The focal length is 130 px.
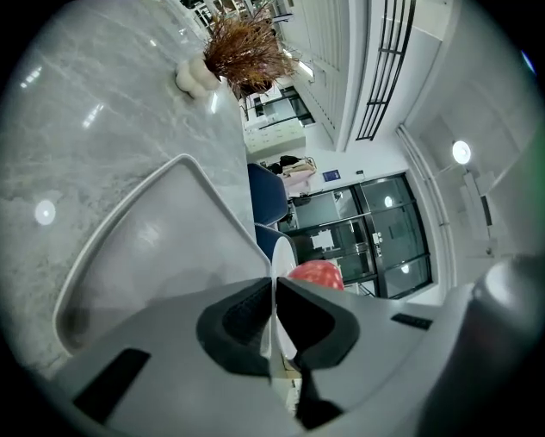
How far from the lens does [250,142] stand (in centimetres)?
360.5

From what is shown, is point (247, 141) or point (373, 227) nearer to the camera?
point (373, 227)

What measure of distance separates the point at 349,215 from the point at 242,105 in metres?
5.530

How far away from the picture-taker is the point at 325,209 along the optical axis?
3.501 meters

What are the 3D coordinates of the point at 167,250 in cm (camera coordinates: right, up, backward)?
(-12.9, -3.9, -13.3)

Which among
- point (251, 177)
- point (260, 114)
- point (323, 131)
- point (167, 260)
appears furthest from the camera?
point (260, 114)

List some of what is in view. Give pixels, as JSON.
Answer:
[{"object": "apple", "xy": [316, 274]}, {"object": "plate", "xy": [282, 257]}]

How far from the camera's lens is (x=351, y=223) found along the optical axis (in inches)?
127.14

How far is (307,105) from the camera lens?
4122mm

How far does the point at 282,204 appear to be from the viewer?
30.79 inches

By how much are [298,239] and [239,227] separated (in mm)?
3434

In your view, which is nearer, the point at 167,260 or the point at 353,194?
the point at 167,260

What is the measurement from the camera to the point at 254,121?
3.733 metres

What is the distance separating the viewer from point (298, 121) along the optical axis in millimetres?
3332

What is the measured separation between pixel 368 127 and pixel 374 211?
93.54 inches

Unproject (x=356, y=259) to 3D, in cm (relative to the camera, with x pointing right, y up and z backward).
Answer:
(225.8, -111.5, -305.5)

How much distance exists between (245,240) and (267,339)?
0.266 m

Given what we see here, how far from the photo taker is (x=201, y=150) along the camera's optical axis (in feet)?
0.826
